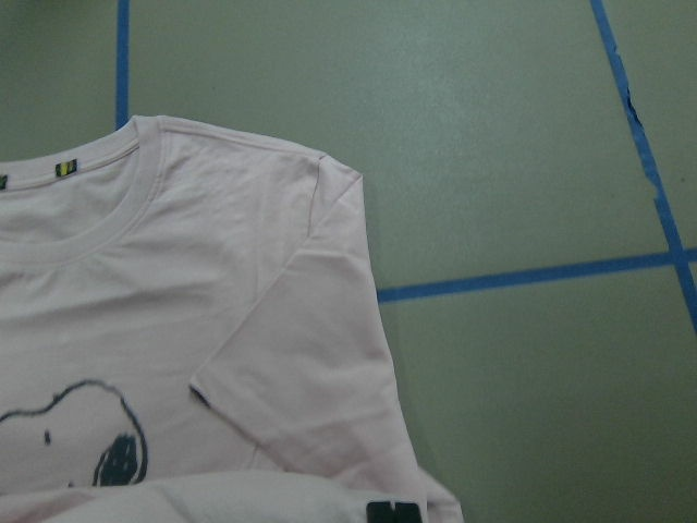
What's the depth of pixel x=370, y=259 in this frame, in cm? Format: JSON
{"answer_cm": 36.2}

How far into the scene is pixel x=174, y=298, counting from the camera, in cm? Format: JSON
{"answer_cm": 35.6}

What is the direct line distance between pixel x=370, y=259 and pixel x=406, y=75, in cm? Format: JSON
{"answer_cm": 15.9}

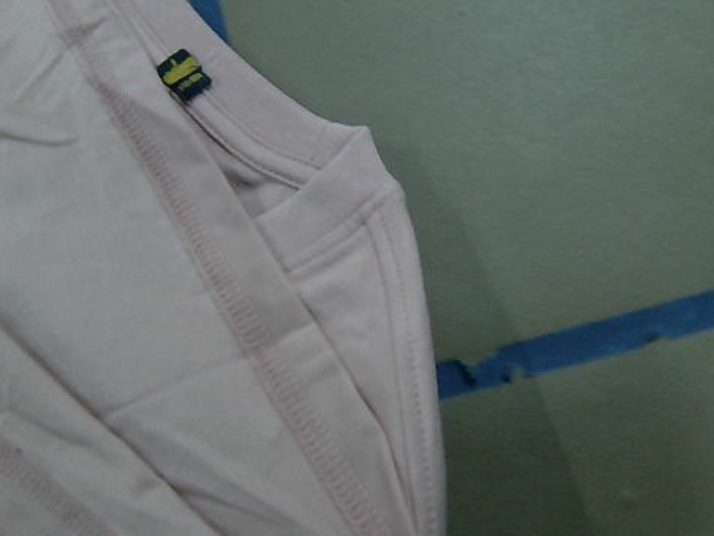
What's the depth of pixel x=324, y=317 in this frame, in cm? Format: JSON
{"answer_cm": 19.6}

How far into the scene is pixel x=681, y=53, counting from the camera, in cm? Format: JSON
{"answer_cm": 20.2}

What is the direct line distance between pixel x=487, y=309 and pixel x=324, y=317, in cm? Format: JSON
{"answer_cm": 4.6}

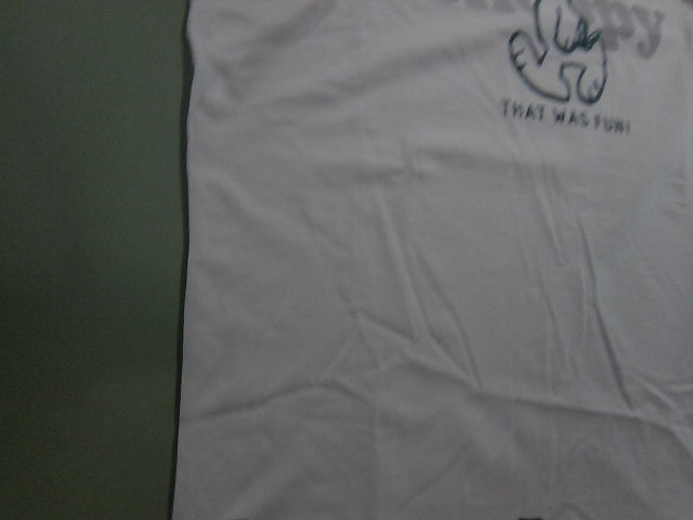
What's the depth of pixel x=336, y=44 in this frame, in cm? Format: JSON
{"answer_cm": 29.6}

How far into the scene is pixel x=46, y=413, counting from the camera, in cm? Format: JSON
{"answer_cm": 22.8}

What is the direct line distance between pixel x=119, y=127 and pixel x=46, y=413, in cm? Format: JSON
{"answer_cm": 14.0}

